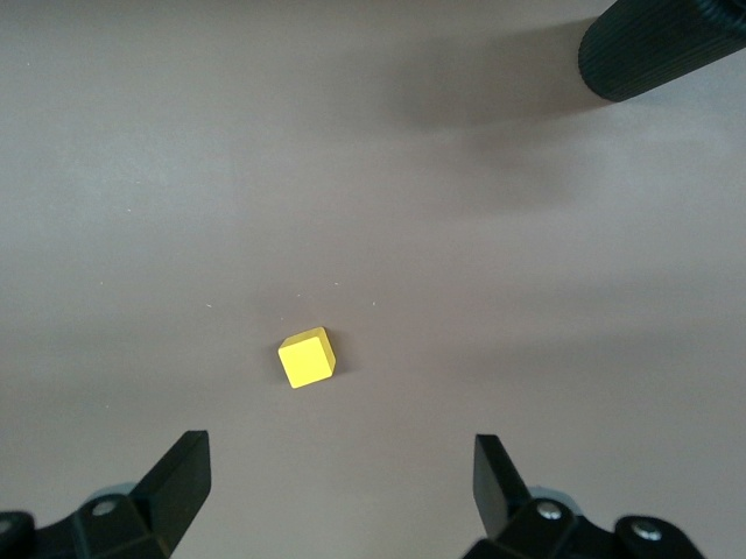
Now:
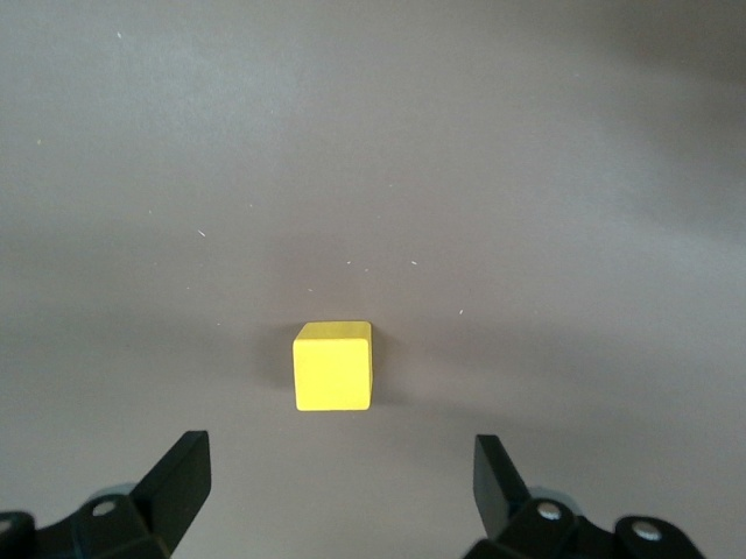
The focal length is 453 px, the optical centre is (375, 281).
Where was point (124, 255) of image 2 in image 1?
[168, 332]
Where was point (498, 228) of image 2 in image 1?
[378, 248]
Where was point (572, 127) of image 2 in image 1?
[400, 177]
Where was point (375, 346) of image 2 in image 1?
[330, 339]
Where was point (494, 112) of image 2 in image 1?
[353, 184]
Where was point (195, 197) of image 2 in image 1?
[199, 286]
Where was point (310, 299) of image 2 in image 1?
[284, 324]
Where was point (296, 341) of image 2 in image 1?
[280, 349]
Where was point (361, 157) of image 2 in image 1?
[286, 233]
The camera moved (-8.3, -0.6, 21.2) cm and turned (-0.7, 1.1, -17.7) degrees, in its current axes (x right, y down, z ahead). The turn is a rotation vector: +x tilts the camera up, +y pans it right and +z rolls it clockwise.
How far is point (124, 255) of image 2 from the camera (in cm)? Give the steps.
Match in image 1: (168, 332)
Lens distortion: small
Without the rotation = (168, 332) rotated by (0.7, -1.1, 17.7) degrees = (153, 260)
Disparity in x = 153 - 124 = 29 px
Pixels from centre = 153 - 375 = -222 px
Depth = (focal length * move right - pixels from centre * move ahead) / disparity = (453 * (-8.3) - (-222) * 21.2) / 29 = (-3759.9 - (-4706.4)) / 29 = 946.5 / 29 = 32.6 cm
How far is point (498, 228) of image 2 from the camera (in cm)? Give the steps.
Match in image 1: (378, 248)
Lens distortion: small
Without the rotation = (378, 248) rotated by (0.7, -1.1, 17.7) degrees = (380, 244)
Disparity in x = 380 - 498 = -118 px
Pixels from centre = 380 - 375 = 5 px
Depth = (focal length * move right - pixels from centre * move ahead) / disparity = (453 * (-8.3) - 5 * 21.2) / (-118) = (-3759.9 - 106) / (-118) = -3865.9 / (-118) = 32.8 cm
